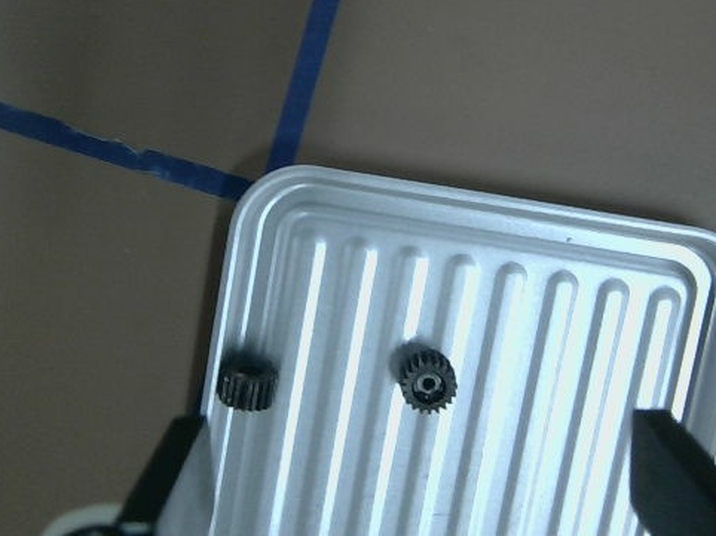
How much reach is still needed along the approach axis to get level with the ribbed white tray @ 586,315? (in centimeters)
~11.1 cm

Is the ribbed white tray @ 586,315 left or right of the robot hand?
Right

